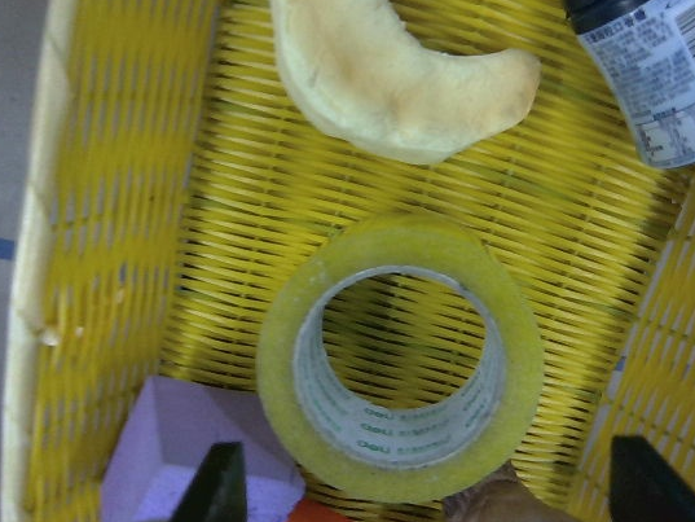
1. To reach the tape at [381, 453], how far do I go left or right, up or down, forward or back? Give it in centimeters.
1.2cm to the left, 3.8cm down and 7.7cm forward from the fingertips.
